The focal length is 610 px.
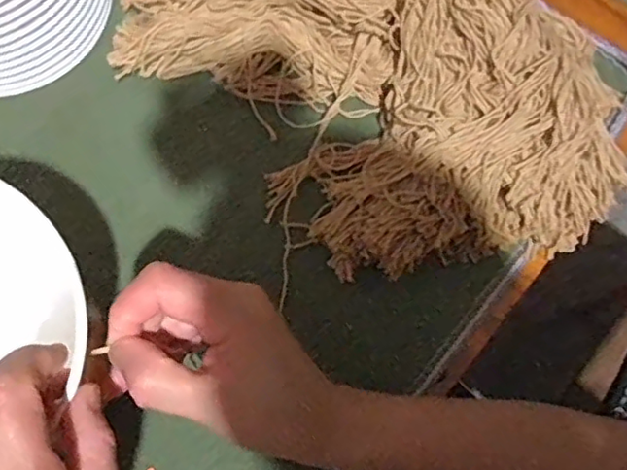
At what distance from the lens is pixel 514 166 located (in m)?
0.394

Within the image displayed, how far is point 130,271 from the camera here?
0.398 m

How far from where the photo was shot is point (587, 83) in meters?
0.450

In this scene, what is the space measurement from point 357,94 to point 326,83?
0.079 ft

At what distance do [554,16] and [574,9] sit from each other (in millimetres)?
47

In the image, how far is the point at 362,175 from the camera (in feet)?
1.355

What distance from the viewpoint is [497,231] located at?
1.349ft

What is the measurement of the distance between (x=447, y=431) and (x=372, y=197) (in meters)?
0.149

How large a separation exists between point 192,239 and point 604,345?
0.527 m

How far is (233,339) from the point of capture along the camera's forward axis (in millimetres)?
266

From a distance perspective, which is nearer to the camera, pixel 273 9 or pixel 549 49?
pixel 549 49

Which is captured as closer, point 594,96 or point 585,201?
point 585,201

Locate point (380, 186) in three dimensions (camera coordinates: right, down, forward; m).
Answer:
(0.042, -0.031, 0.393)

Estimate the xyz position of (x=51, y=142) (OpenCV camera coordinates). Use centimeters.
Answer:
(-19.0, -6.7, 43.0)

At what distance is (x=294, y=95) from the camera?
17.38 inches

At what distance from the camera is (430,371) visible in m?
0.397

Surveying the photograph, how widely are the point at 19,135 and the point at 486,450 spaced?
1.228ft

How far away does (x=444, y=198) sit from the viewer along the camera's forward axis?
0.388 meters

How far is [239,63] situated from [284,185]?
93mm

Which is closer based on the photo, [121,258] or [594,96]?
[121,258]

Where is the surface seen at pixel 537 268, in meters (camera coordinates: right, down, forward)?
(0.153, 0.024, 0.426)
